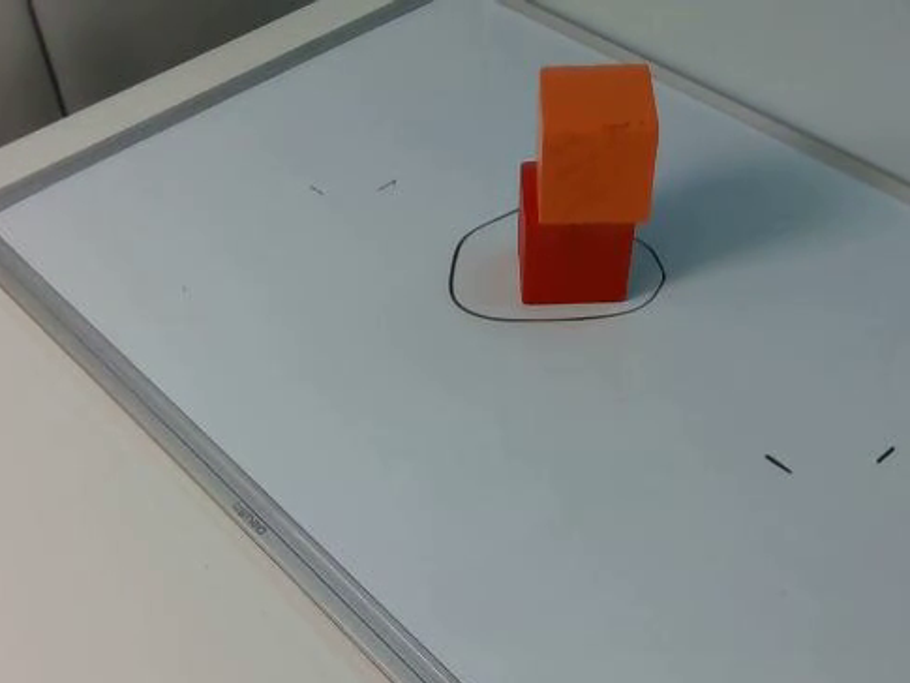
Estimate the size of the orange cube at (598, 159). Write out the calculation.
True span ≈ 6.8 cm
Edge pixels: (598, 66), (598, 222)
Apparent span = 222 - 66 = 156 px
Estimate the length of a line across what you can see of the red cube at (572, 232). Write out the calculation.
True span ≈ 5.3 cm
Edge pixels: (518, 232), (633, 232)
Apparent span = 633 - 518 = 115 px
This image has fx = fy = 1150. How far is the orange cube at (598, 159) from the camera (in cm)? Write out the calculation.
Depth = focal length × true span / apparent span = 1150 × 6.8 / 156 = 50.1 cm
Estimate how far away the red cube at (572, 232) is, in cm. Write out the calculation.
Depth = focal length × true span / apparent span = 1150 × 5.3 / 115 = 53.0 cm
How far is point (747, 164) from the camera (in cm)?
63.8
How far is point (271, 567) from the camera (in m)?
0.482
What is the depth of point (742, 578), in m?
0.458
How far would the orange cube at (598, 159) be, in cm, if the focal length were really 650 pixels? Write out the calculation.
Depth = focal length × true span / apparent span = 650 × 6.8 / 156 = 28.3 cm
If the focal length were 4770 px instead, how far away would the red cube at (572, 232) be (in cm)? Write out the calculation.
Depth = focal length × true span / apparent span = 4770 × 5.3 / 115 = 219.8 cm
